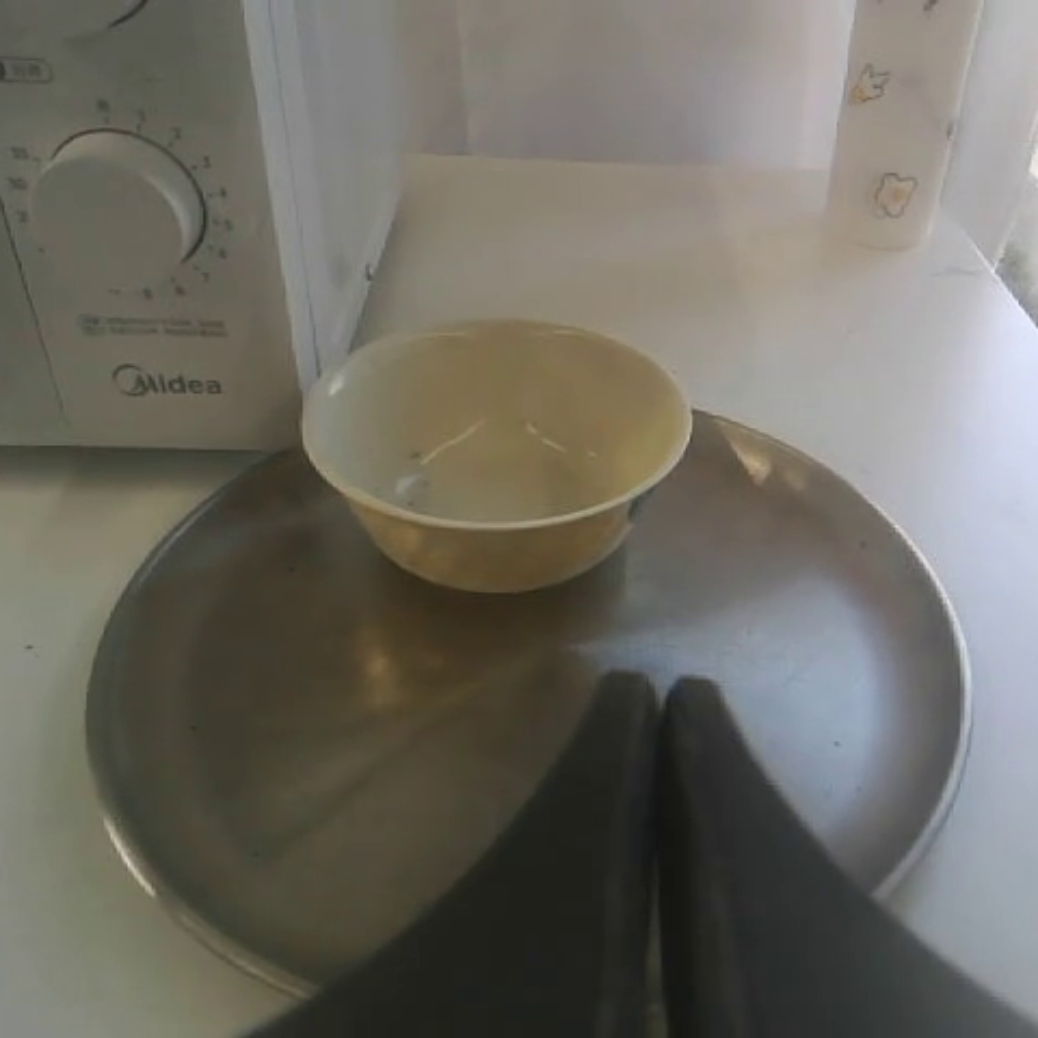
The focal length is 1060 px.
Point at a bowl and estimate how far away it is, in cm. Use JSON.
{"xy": [494, 453], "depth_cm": 42.1}
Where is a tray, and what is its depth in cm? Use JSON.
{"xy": [297, 738], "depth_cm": 31.7}
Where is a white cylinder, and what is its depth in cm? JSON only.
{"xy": [905, 120], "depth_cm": 60.8}
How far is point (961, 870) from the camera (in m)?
0.302
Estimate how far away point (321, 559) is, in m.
0.376
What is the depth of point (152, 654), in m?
0.328
